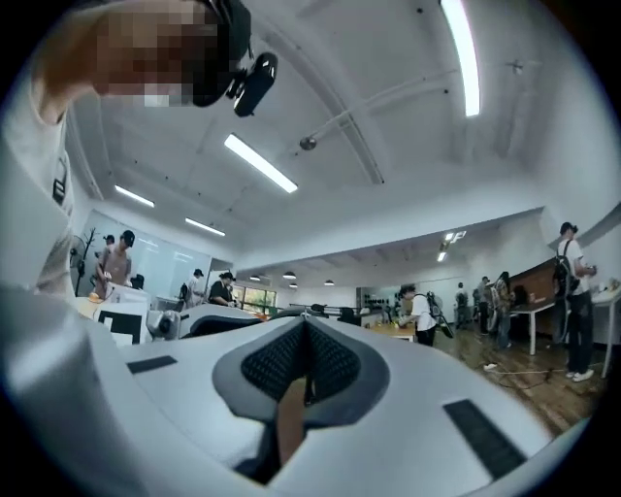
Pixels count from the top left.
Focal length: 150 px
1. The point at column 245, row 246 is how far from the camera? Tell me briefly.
17.2 feet or so.
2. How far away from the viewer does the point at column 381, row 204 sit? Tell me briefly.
The camera is 8.1 feet from the point at column 381, row 204.
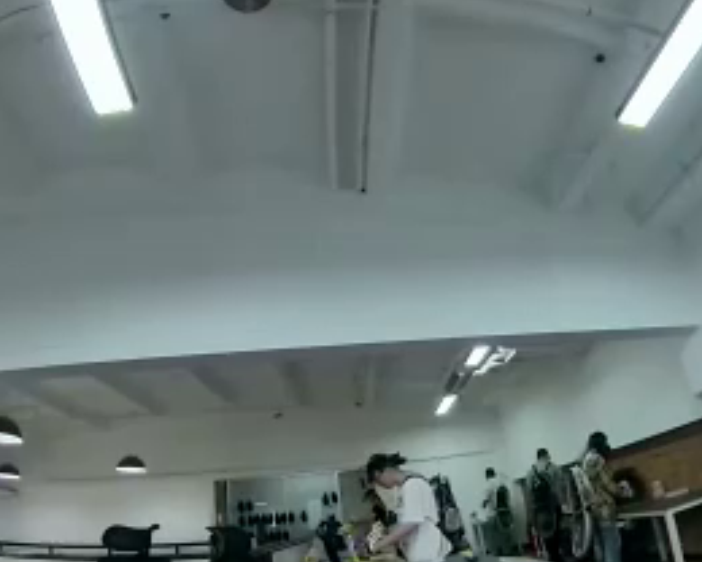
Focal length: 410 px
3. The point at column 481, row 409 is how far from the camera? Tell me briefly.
18.2 feet or so.
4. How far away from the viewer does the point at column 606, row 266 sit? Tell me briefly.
The camera is 9.3 feet from the point at column 606, row 266.
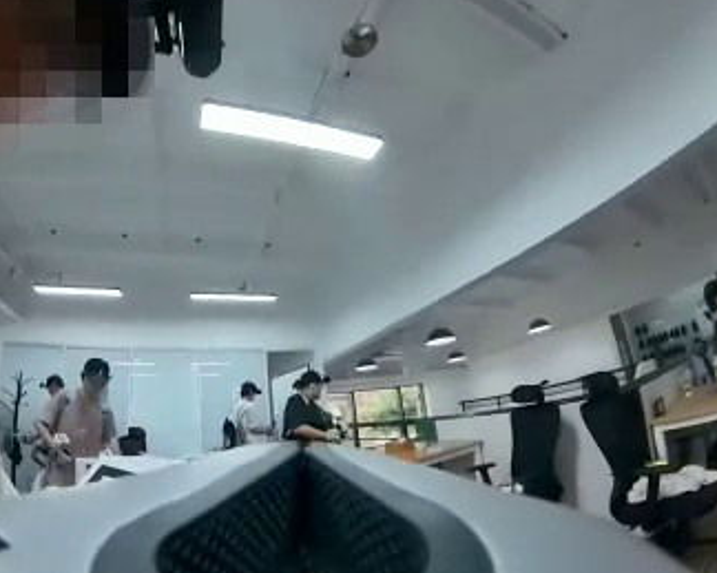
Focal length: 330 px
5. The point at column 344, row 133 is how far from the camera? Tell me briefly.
6.6 feet or so.
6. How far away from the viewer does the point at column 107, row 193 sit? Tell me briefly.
The camera is 10.1 feet from the point at column 107, row 193.
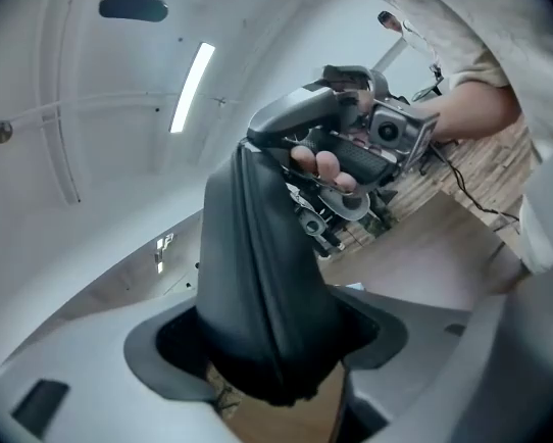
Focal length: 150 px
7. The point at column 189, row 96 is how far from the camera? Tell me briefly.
4.5 feet or so.
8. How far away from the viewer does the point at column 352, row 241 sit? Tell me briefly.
The camera is 7.1 feet from the point at column 352, row 241.
